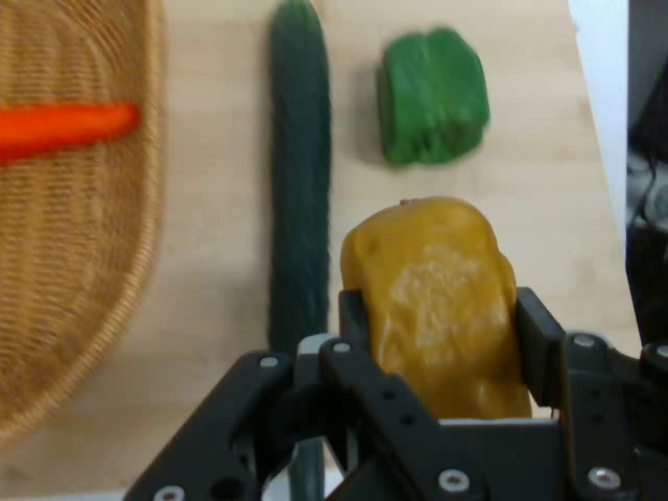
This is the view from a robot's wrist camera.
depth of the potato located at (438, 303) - 18 cm
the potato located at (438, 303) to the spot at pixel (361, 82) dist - 30 cm
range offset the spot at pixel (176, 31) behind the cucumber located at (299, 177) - 7 cm
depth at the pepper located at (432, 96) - 38 cm
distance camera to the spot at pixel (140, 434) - 36 cm
